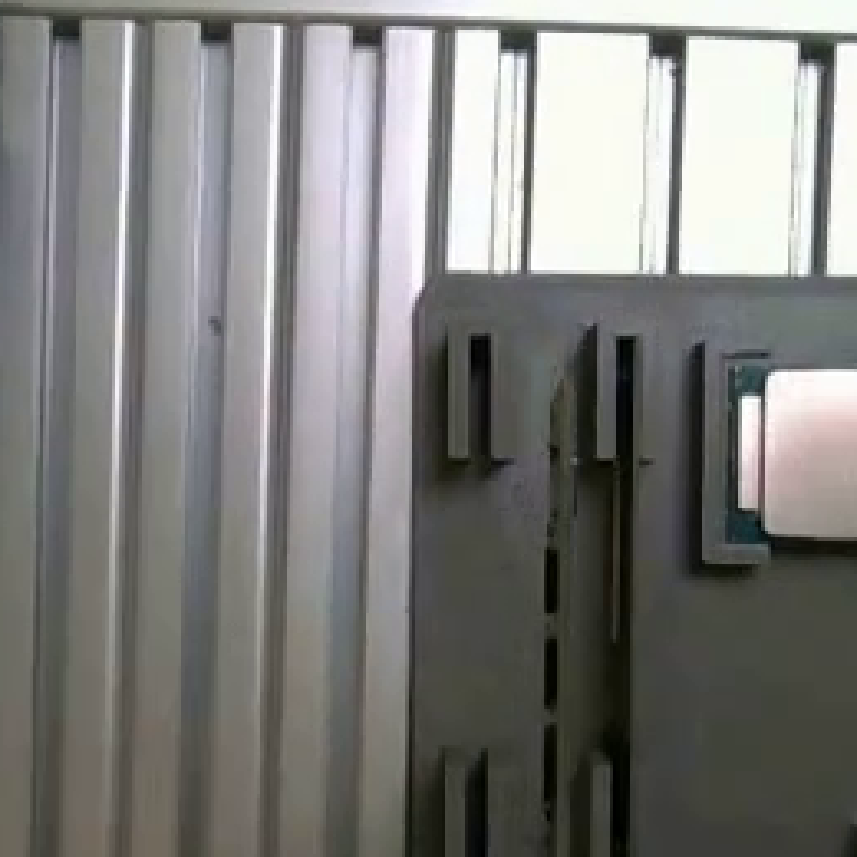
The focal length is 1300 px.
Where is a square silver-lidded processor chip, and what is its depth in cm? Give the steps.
Position in the image: (835, 426)
Edge pixels: (840, 370), (840, 538)
Span in pixels = 538 - 370 = 168 px
True span ≈ 4.2 cm
Depth = focal length × true span / span in pixels = 1300 × 4.2 / 168 = 32.5 cm
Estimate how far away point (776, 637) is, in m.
0.340
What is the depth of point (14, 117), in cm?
34.5
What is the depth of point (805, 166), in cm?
34.9
